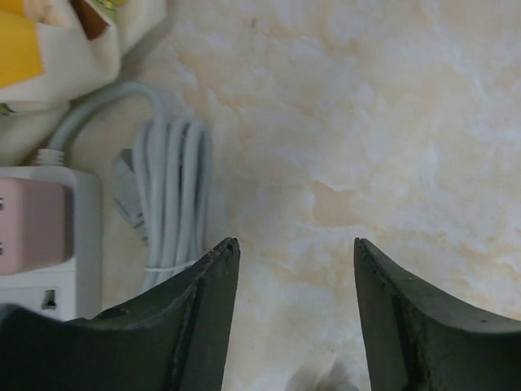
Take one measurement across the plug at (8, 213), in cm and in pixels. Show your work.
True span ≈ 4.0 cm
Edges: (8, 177), (9, 273)
Span in pixels = √((9 - 8)² + (273 - 177)²) = 96 px
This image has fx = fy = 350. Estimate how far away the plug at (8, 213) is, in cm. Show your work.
Distance = focal length · true span / span in pixels = 350 · 4.0 / 96 = 14.6 cm
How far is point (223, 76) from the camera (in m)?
0.231
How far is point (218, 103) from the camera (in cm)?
23.0
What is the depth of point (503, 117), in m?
0.257
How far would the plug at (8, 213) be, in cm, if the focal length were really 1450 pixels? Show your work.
Distance = focal length · true span / span in pixels = 1450 · 4.0 / 96 = 60.4 cm
